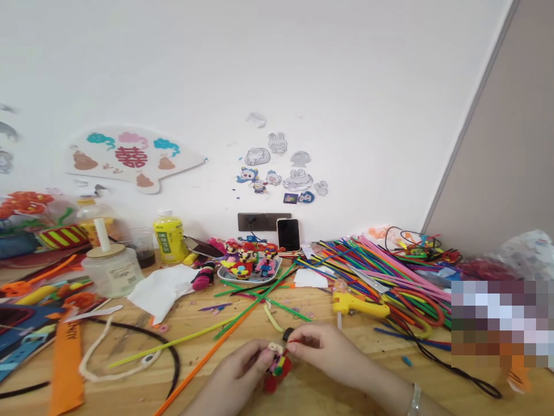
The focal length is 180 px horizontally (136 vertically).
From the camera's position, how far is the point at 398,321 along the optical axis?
1.055ft

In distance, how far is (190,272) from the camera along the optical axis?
1.688ft

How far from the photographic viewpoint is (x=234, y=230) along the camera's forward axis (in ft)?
2.106

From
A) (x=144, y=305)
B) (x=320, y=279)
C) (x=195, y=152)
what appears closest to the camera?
(x=144, y=305)

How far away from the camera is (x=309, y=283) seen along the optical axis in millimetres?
451

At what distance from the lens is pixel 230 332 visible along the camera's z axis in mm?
345

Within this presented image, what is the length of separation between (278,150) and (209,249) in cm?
42.1

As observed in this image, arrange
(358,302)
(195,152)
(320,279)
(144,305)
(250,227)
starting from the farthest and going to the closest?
(250,227) > (195,152) > (320,279) > (144,305) > (358,302)

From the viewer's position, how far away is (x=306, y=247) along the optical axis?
0.622 meters

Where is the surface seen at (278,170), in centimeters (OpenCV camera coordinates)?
(0.9, -14.9, 55.3)

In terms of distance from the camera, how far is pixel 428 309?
1.112 ft

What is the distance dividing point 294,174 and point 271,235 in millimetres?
291

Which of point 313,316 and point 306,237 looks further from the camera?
point 306,237

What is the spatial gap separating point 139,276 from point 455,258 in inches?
32.91

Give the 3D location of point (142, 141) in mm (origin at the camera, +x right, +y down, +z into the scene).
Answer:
(-331, -221, 518)

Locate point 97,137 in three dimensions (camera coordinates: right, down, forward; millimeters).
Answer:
(-419, -224, 510)

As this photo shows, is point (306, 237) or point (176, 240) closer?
point (176, 240)

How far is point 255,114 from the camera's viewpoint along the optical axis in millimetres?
492

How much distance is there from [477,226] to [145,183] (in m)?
1.059

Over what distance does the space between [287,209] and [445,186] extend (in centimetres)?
56.2

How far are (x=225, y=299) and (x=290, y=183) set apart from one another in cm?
42.2

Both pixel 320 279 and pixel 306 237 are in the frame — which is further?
pixel 306 237

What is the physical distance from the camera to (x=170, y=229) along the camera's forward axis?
0.536m
